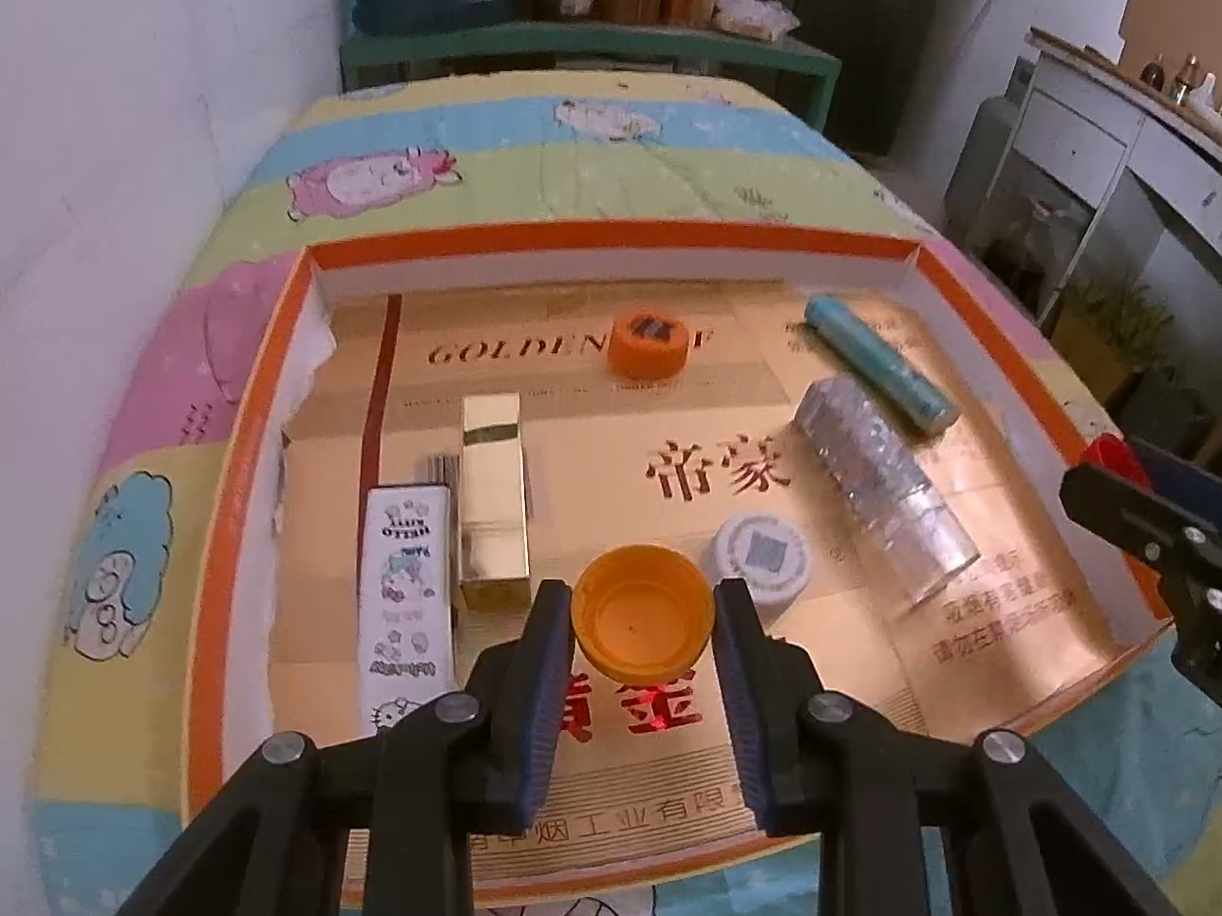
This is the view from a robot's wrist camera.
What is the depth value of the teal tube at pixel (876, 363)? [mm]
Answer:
227
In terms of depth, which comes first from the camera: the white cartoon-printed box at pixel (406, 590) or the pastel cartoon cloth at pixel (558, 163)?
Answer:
white cartoon-printed box
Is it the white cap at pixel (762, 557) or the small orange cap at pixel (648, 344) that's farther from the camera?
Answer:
small orange cap
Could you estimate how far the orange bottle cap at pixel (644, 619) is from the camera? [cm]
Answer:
11.7
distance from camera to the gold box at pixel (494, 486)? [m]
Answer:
0.153
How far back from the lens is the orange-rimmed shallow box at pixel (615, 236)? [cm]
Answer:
24.1
